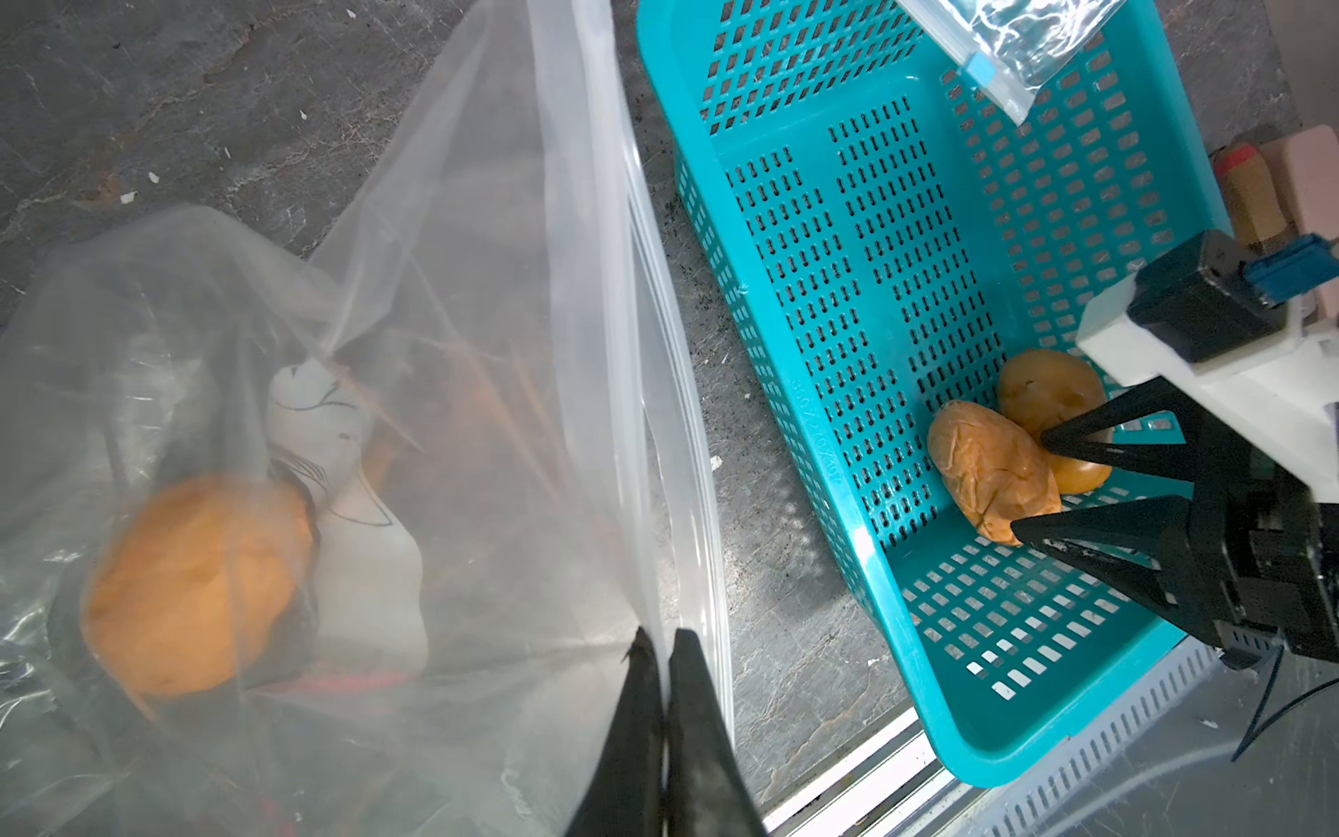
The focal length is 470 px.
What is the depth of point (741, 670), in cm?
28.9
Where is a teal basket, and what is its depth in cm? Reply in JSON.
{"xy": [913, 234], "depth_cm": 31.8}
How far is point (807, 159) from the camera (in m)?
0.302
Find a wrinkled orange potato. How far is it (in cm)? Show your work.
Location: (987, 457)
Opposite edges: (953, 498), (1029, 436)
Span in the image = sqrt((1029 - 953)**2 + (498 - 436)**2) = 98 px
Actual span ~ 5.6 cm
Depth = focal length * actual span / span in the image = 470 * 5.6 / 98 = 26.9 cm
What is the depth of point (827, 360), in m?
0.302
